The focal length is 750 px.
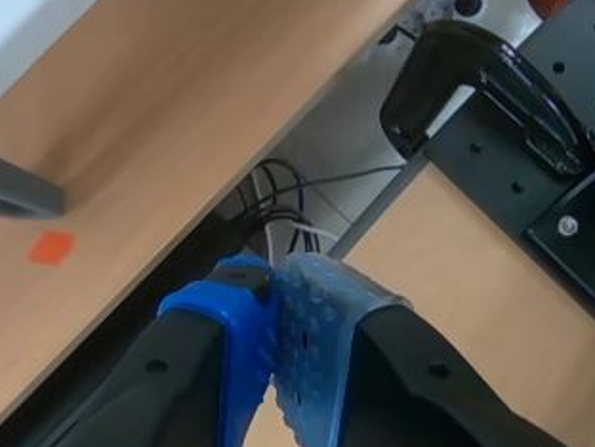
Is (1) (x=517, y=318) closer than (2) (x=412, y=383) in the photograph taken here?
No

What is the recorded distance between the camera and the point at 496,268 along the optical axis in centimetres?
41.2

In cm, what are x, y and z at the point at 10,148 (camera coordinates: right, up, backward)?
(-17.4, 4.6, -44.1)

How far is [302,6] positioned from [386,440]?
1.258ft

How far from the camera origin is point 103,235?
0.436m

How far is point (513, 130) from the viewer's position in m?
0.412

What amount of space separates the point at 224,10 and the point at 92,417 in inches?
15.61

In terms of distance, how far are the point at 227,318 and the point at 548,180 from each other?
0.334m

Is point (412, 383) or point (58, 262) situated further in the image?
point (58, 262)

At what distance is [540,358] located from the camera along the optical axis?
0.408m

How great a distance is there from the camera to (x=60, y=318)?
431mm

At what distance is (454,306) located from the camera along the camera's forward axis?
0.410 m

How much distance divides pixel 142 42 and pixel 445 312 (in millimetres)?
234

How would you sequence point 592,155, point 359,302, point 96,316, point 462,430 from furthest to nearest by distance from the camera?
point 96,316, point 592,155, point 359,302, point 462,430

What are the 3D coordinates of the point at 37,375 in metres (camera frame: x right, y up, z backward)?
(-0.155, -0.090, -0.428)

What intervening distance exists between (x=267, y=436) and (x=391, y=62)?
0.782 metres

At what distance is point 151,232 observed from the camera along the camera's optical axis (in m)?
0.435

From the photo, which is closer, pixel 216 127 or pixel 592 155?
pixel 592 155

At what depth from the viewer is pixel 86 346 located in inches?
20.37

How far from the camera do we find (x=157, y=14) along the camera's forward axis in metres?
0.449

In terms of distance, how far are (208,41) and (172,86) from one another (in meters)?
0.034

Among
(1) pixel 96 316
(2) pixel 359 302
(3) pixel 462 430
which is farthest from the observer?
(1) pixel 96 316

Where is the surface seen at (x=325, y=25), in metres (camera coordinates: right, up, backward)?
(0.015, 0.114, -0.447)
